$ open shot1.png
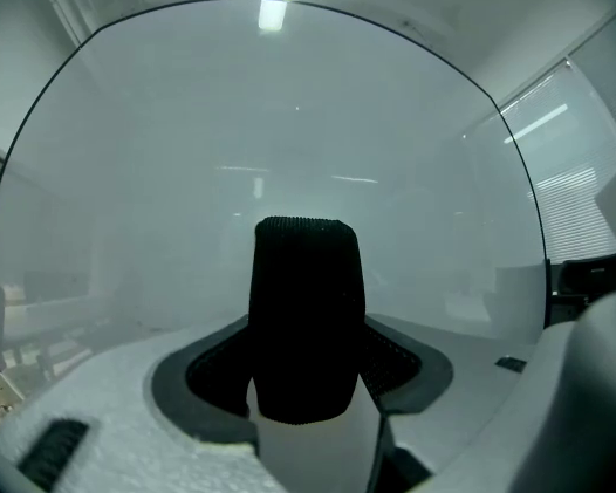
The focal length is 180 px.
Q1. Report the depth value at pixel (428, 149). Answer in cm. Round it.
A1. 15cm

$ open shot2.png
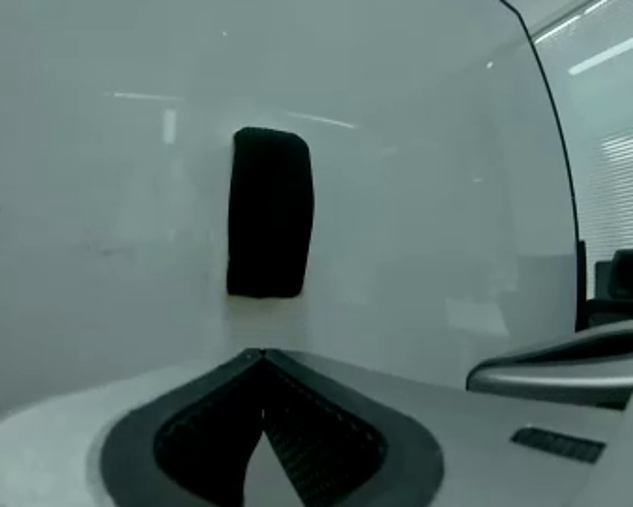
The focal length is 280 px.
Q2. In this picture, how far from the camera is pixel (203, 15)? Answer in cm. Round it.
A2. 17cm

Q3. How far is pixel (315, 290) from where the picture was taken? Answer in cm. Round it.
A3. 21cm

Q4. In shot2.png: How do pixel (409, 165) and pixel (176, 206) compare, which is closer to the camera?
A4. pixel (176, 206)

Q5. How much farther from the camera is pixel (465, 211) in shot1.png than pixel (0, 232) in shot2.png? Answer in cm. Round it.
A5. 4cm

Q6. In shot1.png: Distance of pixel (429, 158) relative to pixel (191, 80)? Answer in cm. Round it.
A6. 28cm

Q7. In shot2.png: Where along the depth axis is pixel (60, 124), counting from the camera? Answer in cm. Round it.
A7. 13cm

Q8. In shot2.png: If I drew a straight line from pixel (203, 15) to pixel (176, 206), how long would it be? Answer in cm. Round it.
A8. 17cm

